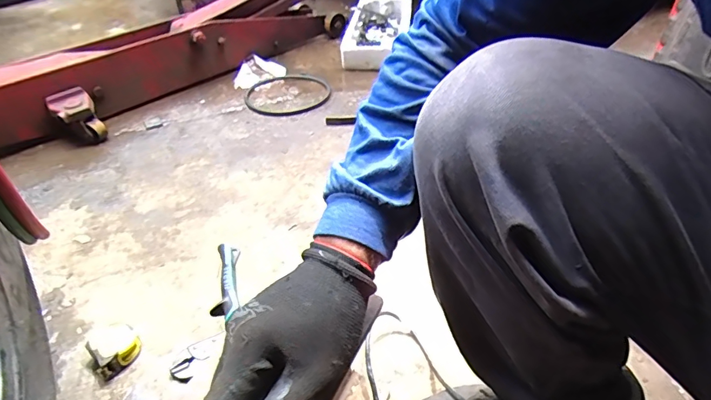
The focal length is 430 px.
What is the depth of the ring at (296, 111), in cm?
138.9
